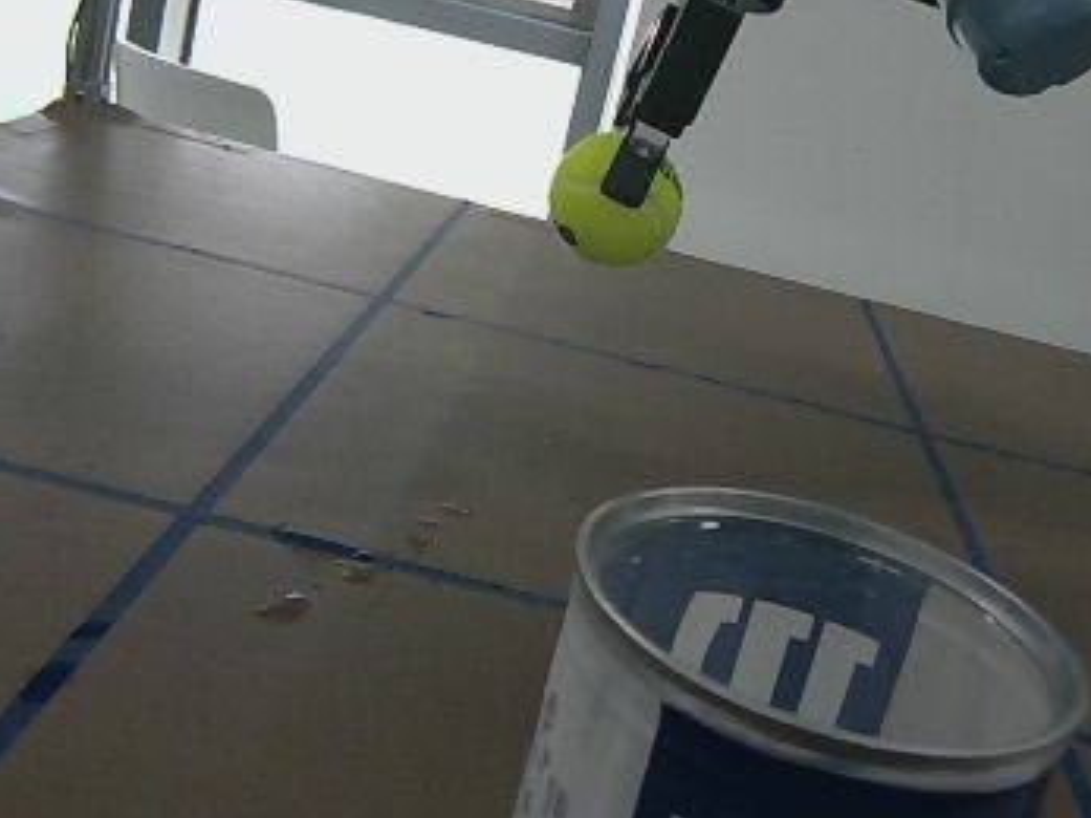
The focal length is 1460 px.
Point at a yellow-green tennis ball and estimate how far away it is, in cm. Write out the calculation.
Pixel: (611, 237)
Endpoints: (558, 166), (672, 238)
Apparent size = sqrt((672 - 558)^2 + (238 - 166)^2) = 135 px
Actual size: about 6.6 cm
Distance from the camera = focal length * actual size / apparent size = 1460 * 6.6 / 135 = 71.4 cm
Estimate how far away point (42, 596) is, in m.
0.562
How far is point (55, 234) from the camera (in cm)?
99.9
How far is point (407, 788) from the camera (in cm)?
50.2
